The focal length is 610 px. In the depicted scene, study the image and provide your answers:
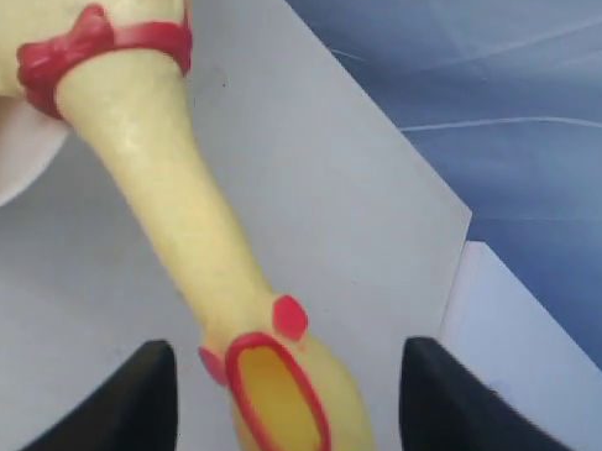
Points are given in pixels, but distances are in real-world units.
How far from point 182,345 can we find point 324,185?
17.8cm

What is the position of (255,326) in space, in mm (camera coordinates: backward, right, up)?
(-147, -11, -24)

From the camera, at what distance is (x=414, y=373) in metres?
0.107

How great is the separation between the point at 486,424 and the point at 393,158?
0.498 metres

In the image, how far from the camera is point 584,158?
682 millimetres

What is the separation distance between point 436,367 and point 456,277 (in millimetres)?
583

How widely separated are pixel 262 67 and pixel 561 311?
79.7 centimetres

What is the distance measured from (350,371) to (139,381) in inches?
17.92

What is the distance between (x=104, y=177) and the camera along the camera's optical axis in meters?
0.368

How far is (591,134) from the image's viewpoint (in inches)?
25.34

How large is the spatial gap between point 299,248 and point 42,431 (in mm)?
225

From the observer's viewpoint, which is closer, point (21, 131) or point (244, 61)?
point (21, 131)

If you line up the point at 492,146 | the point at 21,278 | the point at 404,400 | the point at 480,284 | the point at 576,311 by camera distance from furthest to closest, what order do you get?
the point at 576,311, the point at 492,146, the point at 480,284, the point at 21,278, the point at 404,400

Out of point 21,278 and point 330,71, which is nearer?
point 21,278

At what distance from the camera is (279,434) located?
0.140m

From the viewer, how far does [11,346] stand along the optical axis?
1.094 feet

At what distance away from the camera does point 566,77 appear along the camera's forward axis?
1.911ft

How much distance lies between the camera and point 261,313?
0.149 meters

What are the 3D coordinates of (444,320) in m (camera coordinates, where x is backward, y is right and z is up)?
(-0.648, 0.151, -0.101)

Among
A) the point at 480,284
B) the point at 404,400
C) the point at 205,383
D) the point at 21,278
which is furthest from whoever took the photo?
the point at 480,284

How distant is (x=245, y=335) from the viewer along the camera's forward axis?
0.146 meters

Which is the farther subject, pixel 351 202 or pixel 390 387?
pixel 390 387

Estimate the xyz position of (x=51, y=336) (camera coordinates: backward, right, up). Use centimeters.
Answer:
(-34.9, -14.3, -6.4)
